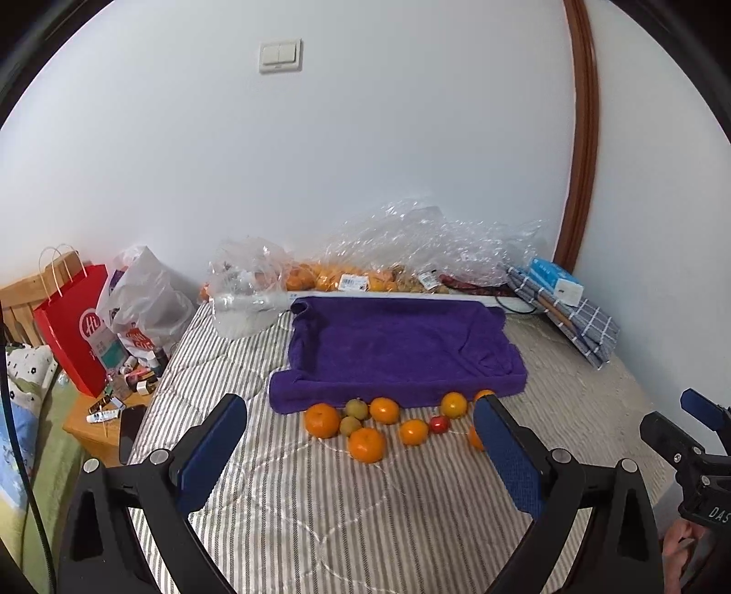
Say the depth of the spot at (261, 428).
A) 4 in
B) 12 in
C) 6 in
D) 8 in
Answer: B
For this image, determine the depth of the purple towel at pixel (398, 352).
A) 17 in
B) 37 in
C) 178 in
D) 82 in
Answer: A
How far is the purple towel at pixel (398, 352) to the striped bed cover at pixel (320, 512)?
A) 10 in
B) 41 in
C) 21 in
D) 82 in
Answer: A
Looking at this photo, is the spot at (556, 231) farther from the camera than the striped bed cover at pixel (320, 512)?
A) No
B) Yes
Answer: B
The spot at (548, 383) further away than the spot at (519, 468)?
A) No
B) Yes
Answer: B
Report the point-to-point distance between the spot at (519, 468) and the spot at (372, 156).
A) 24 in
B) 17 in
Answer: A
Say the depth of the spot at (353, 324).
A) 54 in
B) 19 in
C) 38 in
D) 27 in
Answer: B
